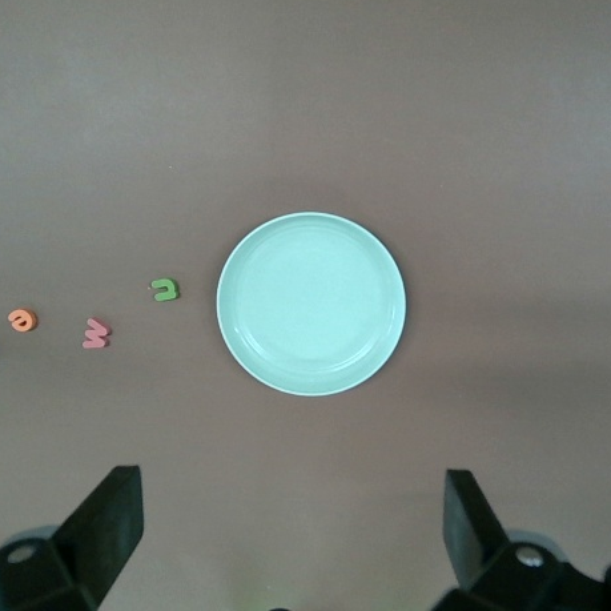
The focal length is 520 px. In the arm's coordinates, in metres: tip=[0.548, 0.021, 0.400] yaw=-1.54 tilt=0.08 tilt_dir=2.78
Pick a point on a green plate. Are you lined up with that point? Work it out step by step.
Green plate: pixel (312, 304)
Where the gripper would land: (329, 278)
Offset right in the picture ~ -0.019 m
Offset up in the picture ~ -0.027 m
Picture right, in the arm's axes = (cos(yaw), sin(yaw)) = (cos(-1.54), sin(-1.54)) = (0.031, -1.000)
Picture up, in the arm's axes = (-sin(yaw), cos(yaw)) = (1.000, 0.031)
Move = offset right * picture right + offset up * picture up = -0.019 * (0.031, -1.000) + (-0.027) * (1.000, 0.031) = (-0.028, 0.018) m
New position = tip + move = (0.548, 0.021) + (-0.028, 0.018) = (0.520, 0.039) m
Distance to move = sqrt((-0.028)**2 + 0.018**2) = 0.033 m
Lined up (within 0.02 m)? 0.033 >= 0.02, so no
